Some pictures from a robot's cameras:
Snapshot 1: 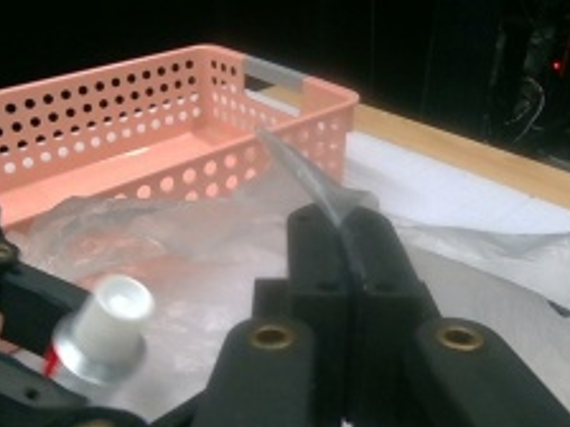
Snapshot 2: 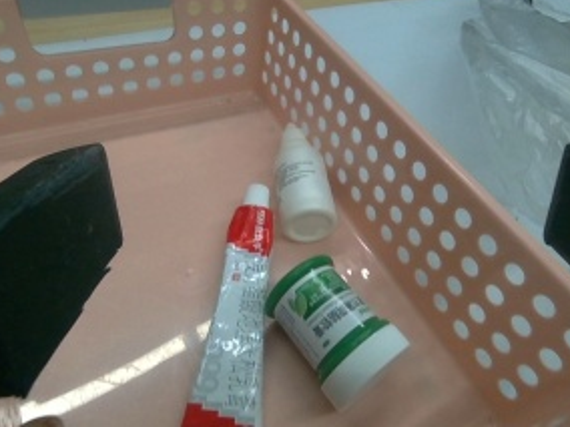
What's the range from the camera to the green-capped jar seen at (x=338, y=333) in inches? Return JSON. {"value_in": 6.8}
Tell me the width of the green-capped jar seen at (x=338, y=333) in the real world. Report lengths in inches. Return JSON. {"value_in": 1.3}
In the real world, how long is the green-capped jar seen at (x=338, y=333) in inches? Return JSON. {"value_in": 2.1}
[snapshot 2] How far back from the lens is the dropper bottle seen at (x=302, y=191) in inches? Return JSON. {"value_in": 9.1}
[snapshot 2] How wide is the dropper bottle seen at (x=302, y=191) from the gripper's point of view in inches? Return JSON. {"value_in": 1.1}
